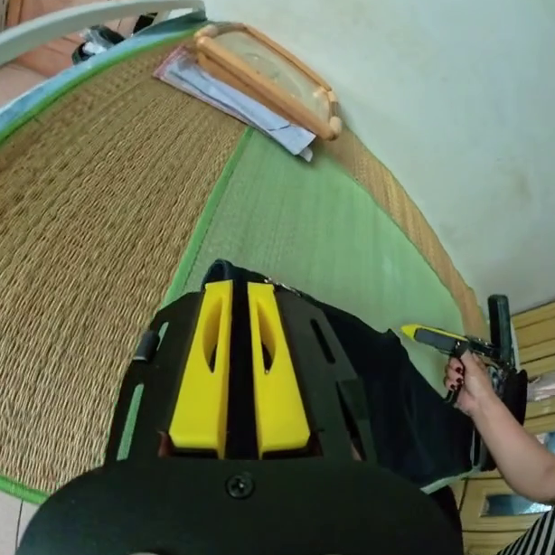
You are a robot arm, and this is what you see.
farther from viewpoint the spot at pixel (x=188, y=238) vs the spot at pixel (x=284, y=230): The spot at pixel (x=284, y=230).
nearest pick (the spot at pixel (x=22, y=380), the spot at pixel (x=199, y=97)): The spot at pixel (x=22, y=380).
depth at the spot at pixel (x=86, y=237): 24.2 centimeters.
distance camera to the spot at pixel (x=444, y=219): 118.1 centimeters.
